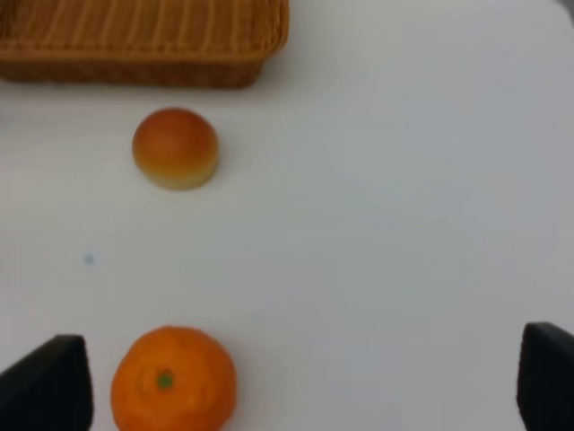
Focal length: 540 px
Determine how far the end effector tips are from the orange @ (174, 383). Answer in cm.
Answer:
20.3
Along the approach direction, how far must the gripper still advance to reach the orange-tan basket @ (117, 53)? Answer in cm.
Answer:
34.5
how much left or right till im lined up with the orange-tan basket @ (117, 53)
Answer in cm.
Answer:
13.6 to the left
